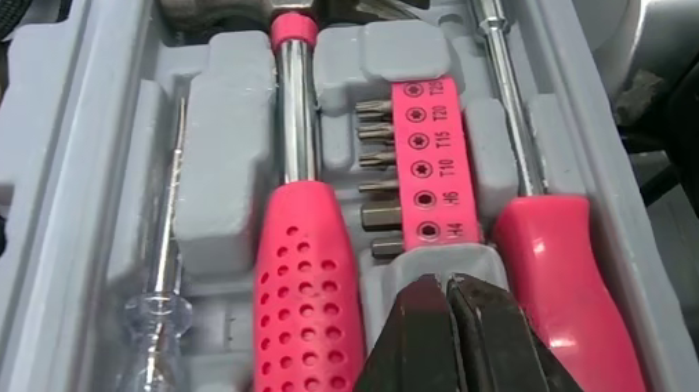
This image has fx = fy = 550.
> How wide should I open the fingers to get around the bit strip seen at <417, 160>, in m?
about 0.015 m
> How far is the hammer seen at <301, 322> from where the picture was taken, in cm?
about 9.8 cm
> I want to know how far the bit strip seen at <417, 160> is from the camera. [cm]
about 11.7 cm
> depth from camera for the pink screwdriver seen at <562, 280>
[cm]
about 10.3 cm
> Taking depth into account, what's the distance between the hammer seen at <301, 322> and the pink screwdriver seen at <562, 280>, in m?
about 0.049 m
